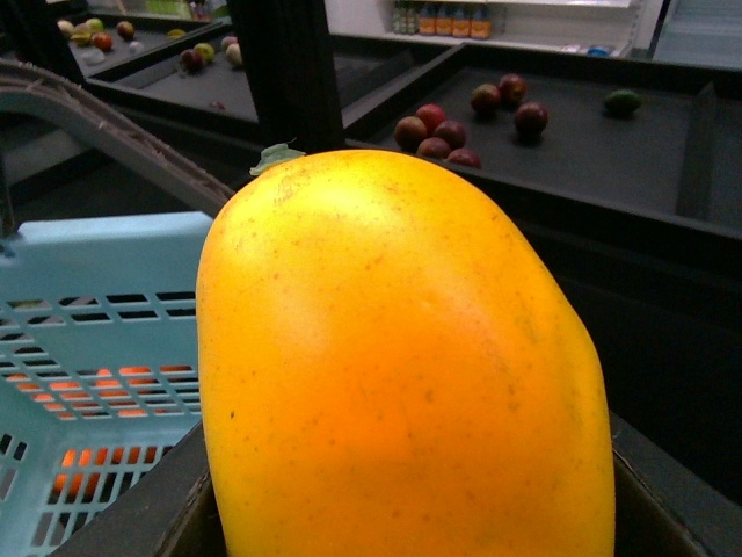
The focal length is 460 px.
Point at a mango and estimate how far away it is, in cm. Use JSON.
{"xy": [395, 370], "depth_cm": 6.0}
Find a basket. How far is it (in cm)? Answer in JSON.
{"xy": [104, 279], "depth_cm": 25.2}
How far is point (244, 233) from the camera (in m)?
0.070
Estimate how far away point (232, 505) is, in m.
0.062
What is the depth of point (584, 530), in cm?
6.1
